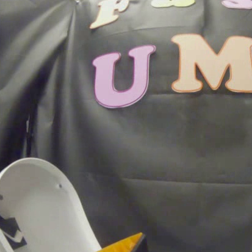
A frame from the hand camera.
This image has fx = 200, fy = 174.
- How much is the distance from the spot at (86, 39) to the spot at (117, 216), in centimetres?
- Approximately 110.4 centimetres.
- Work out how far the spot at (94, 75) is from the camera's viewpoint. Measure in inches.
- It's about 39.3 inches away.
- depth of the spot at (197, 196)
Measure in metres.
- Roughly 0.676 metres.
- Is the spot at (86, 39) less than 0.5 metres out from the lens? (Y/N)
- N
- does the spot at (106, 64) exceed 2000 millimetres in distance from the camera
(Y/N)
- N
